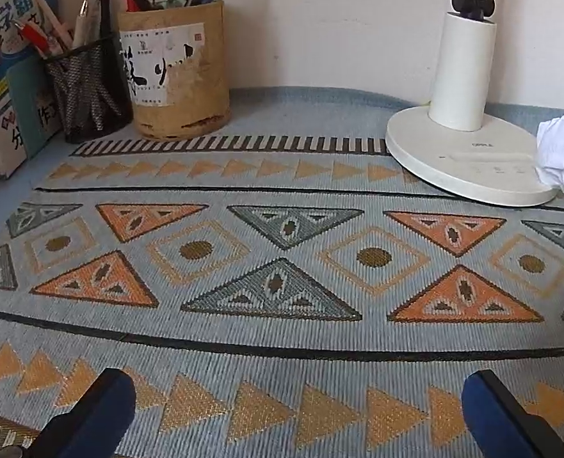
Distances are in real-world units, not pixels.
**Question:** How far does the spot at x=206, y=134 sit from the spot at x=378, y=39?
**Answer:** about 19.1 centimeters

**Question:** Depth-wise, how much farther is the spot at x=337, y=68 than the spot at x=235, y=193?
**Answer:** about 10.7 centimeters

**Question:** hey which is further back, the spot at x=216, y=182 or the spot at x=378, y=39
**Answer:** the spot at x=378, y=39

